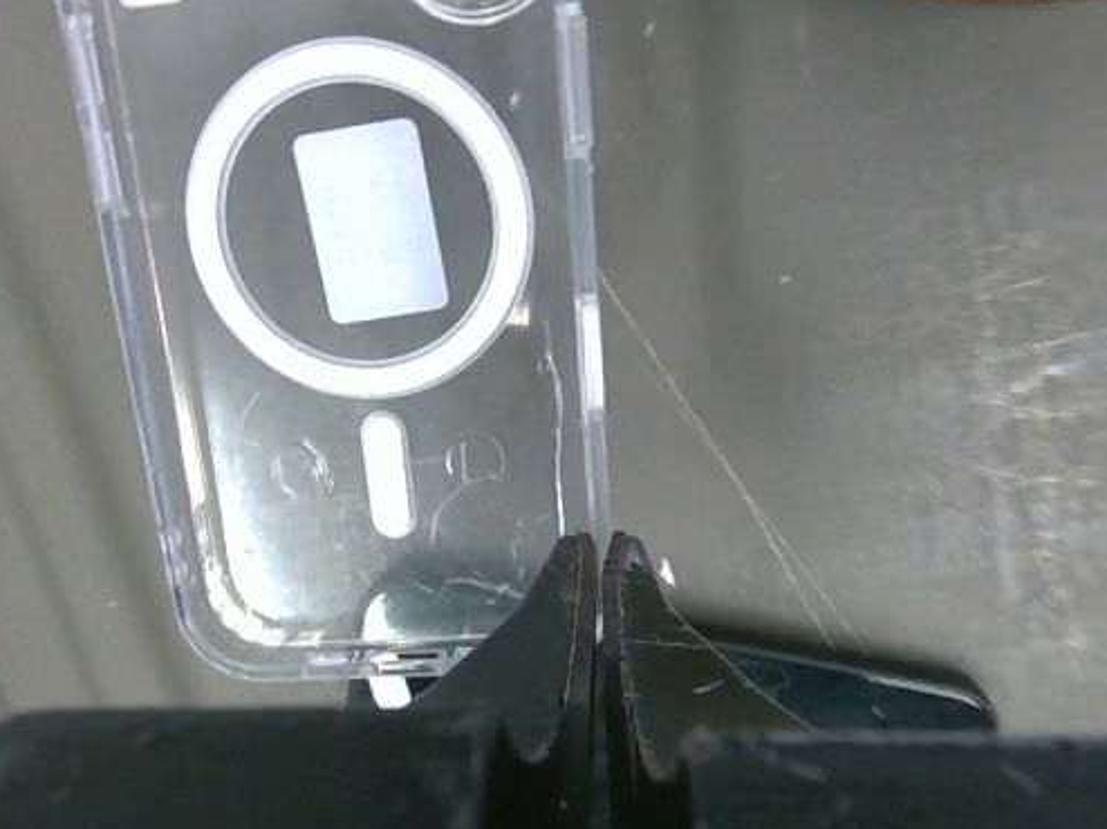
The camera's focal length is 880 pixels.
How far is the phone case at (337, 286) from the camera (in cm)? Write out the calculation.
True size ≈ 10.1 cm
Endpoints: (114, 297), (595, 275)
Apparent size = √((595 - 114)² + (297 - 275)²) = 482 px
Distance = focal length · true size / apparent size = 880 · 10.1 / 482 = 18.4 cm
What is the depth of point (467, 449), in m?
0.188
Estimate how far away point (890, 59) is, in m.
0.166
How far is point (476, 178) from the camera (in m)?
0.174
